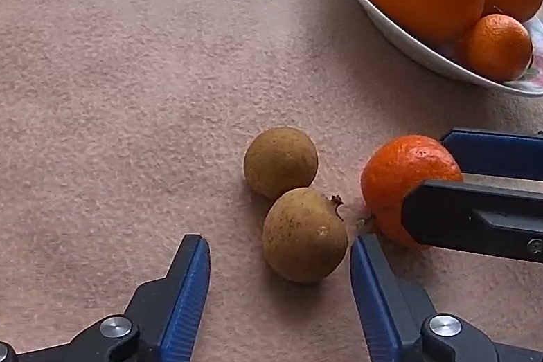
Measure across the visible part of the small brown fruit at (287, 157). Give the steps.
Actual size ≈ 2.6 cm
Opposite edges: (244, 175), (315, 146)
Size in the image = √((315 - 244)² + (175 - 146)²) = 77 px
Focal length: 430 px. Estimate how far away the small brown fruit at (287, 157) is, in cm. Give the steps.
Depth = focal length · actual size / size in the image = 430 · 2.6 / 77 = 14.5 cm
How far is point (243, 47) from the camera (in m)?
0.197
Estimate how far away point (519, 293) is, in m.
0.150
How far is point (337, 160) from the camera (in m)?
0.172
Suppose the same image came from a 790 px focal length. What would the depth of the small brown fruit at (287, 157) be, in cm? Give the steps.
Depth = focal length · actual size / size in the image = 790 · 2.6 / 77 = 26.7 cm
